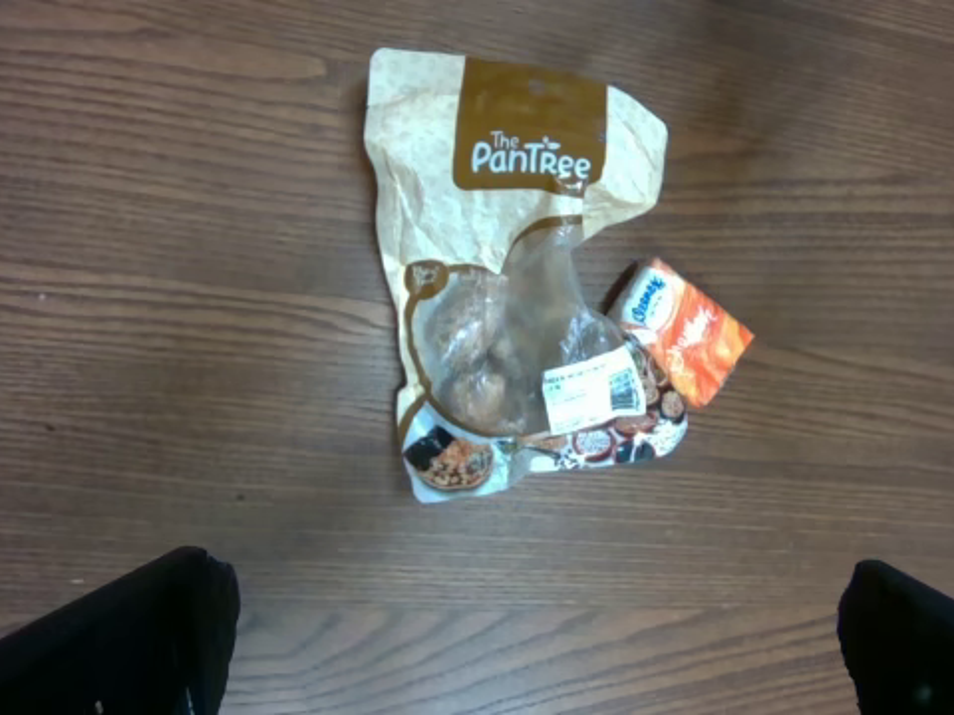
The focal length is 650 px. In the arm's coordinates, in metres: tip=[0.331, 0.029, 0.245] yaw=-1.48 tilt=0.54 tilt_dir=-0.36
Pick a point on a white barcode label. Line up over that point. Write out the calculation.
White barcode label: pixel (593, 390)
Where the gripper would land: (407, 437)
Gap right in the picture ≈ 0.084 m
Gap up in the picture ≈ 0.026 m
Picture right, in the arm's axes = (cos(yaw), sin(yaw)) = (cos(-1.48), sin(-1.48)) = (0.091, -0.996)
Picture up, in the arm's axes = (-sin(yaw), cos(yaw)) = (0.996, 0.091)
Move = gap right × picture right + gap up × picture up = 0.084 × (0.091, -0.996) + 0.026 × (0.996, 0.091) = (0.034, -0.081) m
New position = tip + move = (0.331, 0.029) + (0.034, -0.081) = (0.365, -0.052) m
Distance to move = √(0.034² + (-0.081)²) = 0.088 m
Already lined up (within 0.02 m)? 0.088 ≥ 0.02, so no
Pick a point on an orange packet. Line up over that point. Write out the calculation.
Orange packet: pixel (668, 314)
Where the gripper would land: (407, 437)
Gap right in the picture ≈ 0.135 m
Gap up in the picture ≈ 0.066 m
Picture right, in the arm's axes = (cos(yaw), sin(yaw)) = (cos(-1.48), sin(-1.48)) = (0.091, -0.996)
Picture up, in the arm's axes = (-sin(yaw), cos(yaw)) = (0.996, 0.091)
Move = gap right × picture right + gap up × picture up = 0.135 × (0.091, -0.996) + 0.066 × (0.996, 0.091) = (0.078, -0.128) m
New position = tip + move = (0.331, 0.029) + (0.078, -0.128) = (0.409, -0.099) m
Distance to move = √(0.078² + (-0.128)²) = 0.150 m
Already lined up (within 0.02 m)? 0.150 ≥ 0.02, so no
